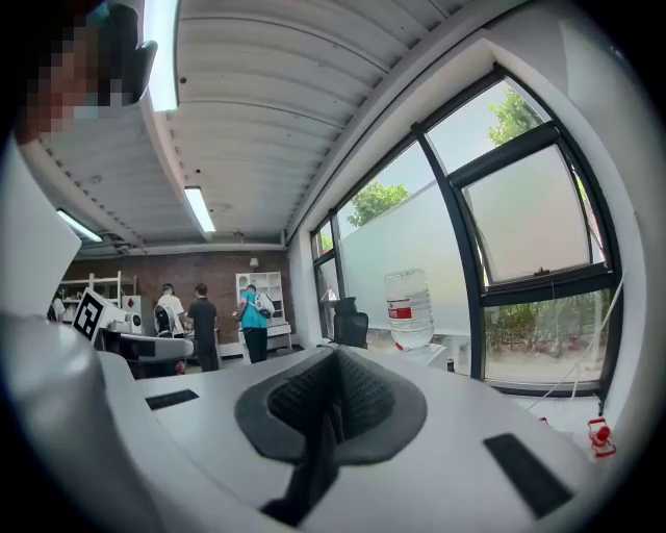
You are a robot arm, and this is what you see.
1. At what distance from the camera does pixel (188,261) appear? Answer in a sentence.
Pixel (188,261) appears at a camera distance of 304.5 cm.
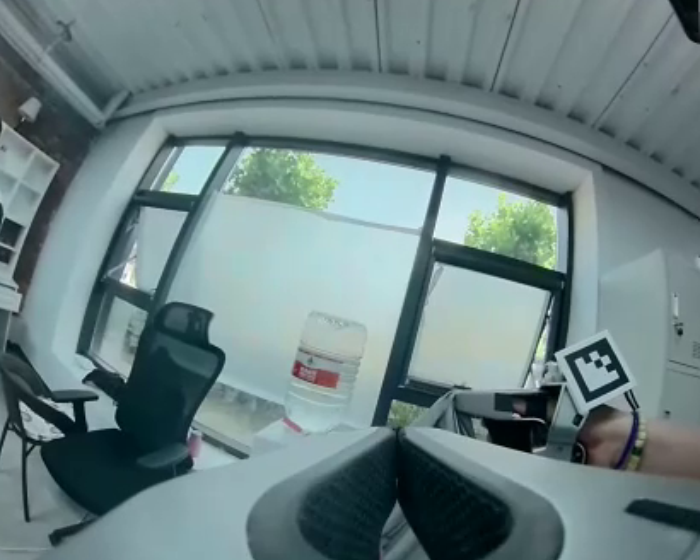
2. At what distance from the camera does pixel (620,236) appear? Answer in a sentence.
Pixel (620,236) appears at a camera distance of 109.4 cm.
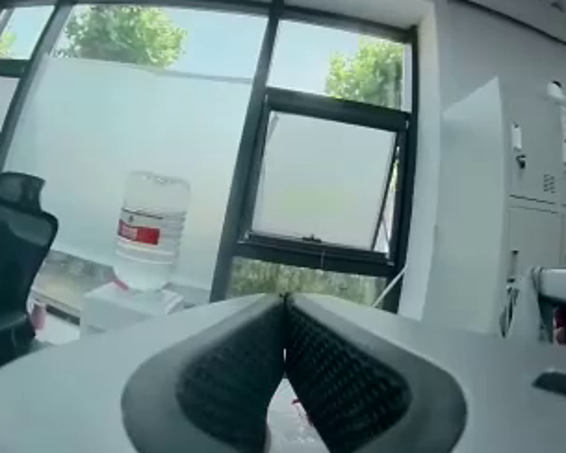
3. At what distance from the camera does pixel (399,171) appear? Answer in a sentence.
Pixel (399,171) appears at a camera distance of 159.6 cm.
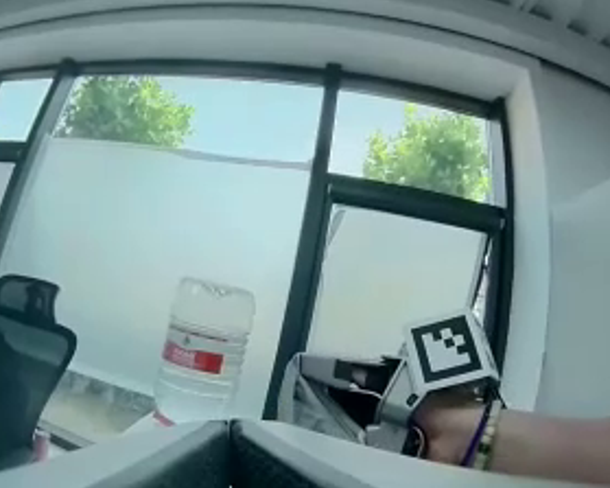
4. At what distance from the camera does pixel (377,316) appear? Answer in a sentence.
Pixel (377,316) appears at a camera distance of 165.5 cm.
